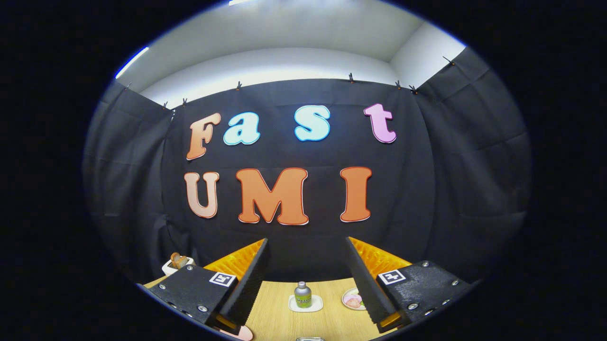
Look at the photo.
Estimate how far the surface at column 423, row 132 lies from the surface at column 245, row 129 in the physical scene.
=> ~103.8 centimetres
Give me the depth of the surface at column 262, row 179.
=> ~72.7 centimetres
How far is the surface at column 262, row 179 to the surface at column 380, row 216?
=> ~63.0 centimetres
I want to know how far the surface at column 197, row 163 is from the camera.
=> ~74.5 centimetres
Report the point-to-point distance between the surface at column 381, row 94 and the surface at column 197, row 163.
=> ~123.7 centimetres
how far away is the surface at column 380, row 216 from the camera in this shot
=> ~70.6 centimetres
